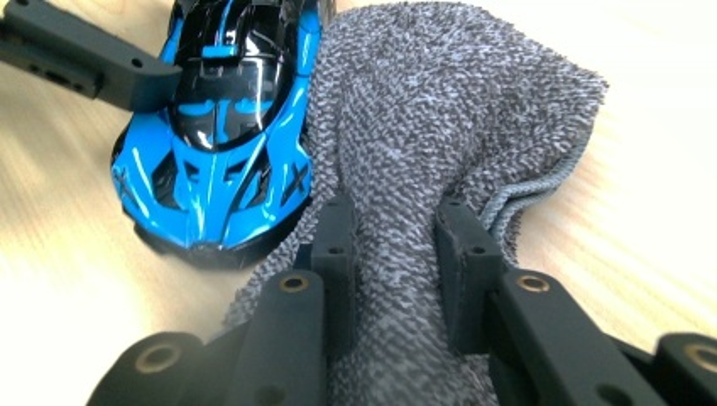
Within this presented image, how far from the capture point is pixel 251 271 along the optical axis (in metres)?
0.124

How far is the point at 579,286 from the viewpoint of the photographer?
0.380 ft

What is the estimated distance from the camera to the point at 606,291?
0.376 ft

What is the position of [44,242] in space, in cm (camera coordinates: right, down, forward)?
(-11.3, 1.5, 13.2)

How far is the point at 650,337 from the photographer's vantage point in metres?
0.108

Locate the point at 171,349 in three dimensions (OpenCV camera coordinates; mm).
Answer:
(-29, 23, 56)

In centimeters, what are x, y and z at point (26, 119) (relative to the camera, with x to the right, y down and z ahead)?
(-14.5, -3.6, 15.9)

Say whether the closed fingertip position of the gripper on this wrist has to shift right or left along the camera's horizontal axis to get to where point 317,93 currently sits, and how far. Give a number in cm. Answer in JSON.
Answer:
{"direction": "left", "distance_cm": 2.0}

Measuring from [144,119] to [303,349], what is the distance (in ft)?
0.345

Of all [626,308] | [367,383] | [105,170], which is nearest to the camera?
[367,383]

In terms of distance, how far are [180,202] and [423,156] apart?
0.075 meters

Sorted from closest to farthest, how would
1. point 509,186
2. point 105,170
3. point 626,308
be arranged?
point 509,186, point 626,308, point 105,170

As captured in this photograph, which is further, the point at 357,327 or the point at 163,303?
the point at 163,303

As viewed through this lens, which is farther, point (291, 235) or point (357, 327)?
point (291, 235)

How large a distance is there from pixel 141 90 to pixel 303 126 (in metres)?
0.048

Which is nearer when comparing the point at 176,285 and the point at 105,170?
the point at 176,285

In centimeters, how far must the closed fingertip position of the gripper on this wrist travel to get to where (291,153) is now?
3.6

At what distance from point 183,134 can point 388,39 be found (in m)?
0.070

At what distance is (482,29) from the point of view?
97 millimetres

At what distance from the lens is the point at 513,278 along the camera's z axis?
6.5 cm

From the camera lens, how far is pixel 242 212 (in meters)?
0.109

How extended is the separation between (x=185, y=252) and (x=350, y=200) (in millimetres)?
58

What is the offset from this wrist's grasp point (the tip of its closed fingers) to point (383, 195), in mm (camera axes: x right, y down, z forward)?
(-4, -8, -35)

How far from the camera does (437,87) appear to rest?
0.087 metres

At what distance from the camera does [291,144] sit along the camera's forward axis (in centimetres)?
11.5

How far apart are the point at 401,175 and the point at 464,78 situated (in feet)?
0.103

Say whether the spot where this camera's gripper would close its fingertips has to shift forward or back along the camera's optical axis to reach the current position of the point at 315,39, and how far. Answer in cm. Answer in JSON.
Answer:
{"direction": "forward", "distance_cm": 2.4}
